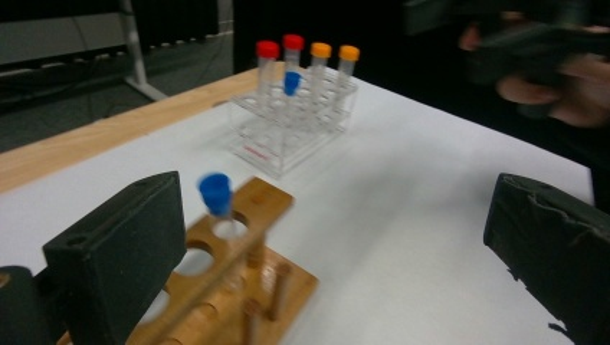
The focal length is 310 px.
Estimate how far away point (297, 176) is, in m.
0.366
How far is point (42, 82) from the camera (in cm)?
164.2
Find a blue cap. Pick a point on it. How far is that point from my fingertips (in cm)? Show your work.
Where the fingertips would meet: pixel (331, 193), depth ≈ 11.4 cm
Blue cap: pixel (215, 184), depth ≈ 16.0 cm
Forward = object depth − fingertip depth = 16.0 − 11.4 = 4.6 cm
Right of the fingertips ≈ -5.6 cm
Down from the fingertips ≈ -0.1 cm
Distance = √(forward² + right² + down²) = √(4.6² + (-5.6)² + (-0.1)²) = 7.2 cm
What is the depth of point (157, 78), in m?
1.901
